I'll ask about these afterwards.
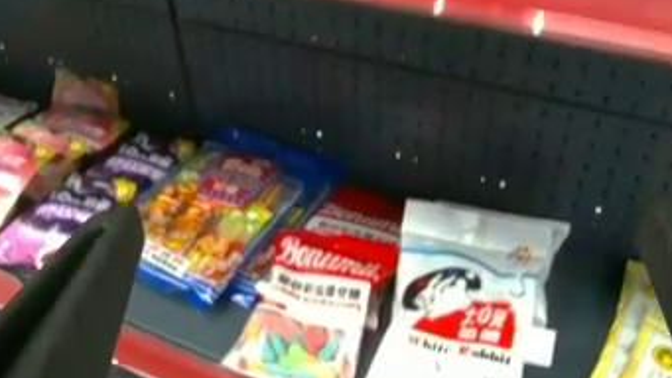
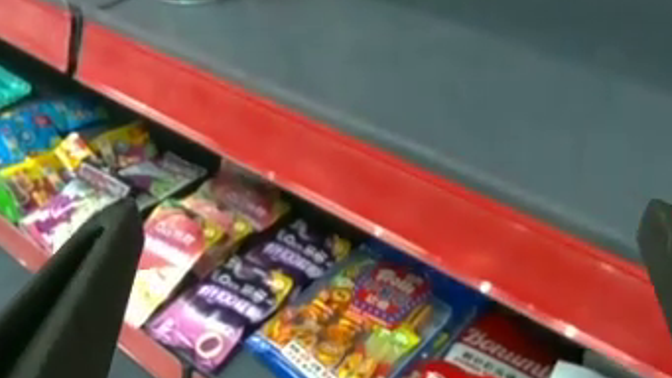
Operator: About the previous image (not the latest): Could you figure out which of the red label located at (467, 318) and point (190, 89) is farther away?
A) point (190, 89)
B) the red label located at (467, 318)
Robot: A)
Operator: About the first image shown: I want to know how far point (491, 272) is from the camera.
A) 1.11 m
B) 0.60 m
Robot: B)
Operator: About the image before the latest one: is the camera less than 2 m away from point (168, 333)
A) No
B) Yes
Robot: B)
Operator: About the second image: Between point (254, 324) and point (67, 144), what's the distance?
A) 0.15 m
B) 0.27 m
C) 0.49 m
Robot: C)
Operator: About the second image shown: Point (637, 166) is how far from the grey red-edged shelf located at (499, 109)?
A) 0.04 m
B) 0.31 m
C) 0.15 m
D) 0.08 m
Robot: D)
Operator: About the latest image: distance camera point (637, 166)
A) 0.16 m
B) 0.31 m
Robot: B)
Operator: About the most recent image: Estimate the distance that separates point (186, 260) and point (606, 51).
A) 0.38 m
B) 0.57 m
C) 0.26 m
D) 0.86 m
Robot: B)
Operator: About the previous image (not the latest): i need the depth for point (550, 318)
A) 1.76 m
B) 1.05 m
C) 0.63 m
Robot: C)
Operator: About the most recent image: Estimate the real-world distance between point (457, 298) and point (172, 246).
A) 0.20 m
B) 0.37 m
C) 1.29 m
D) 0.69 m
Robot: B)
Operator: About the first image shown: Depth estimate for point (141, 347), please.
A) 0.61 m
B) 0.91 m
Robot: A)
